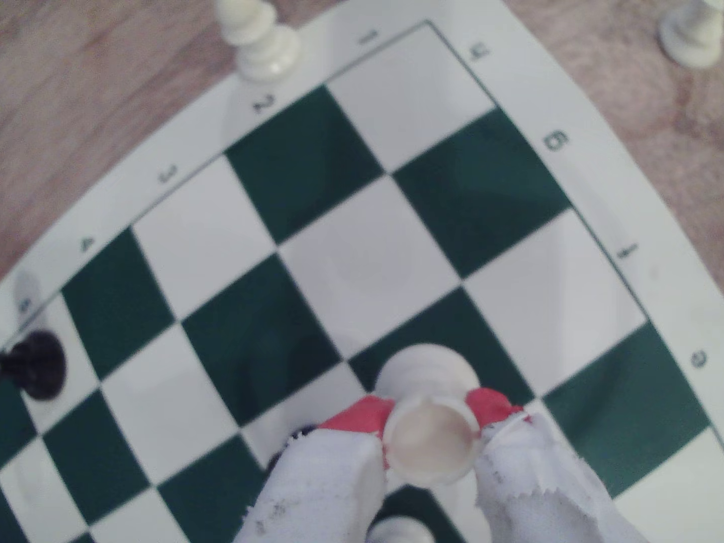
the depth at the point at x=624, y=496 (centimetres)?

Maybe 14.6 cm.

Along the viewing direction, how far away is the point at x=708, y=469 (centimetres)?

The depth is 14.1 cm.

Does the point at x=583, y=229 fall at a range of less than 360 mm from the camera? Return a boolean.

True

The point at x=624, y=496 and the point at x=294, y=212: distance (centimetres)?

Roughly 12.3 cm.

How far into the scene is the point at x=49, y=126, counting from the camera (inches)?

Somewhere near 8.0 in.

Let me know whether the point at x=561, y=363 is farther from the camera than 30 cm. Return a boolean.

False

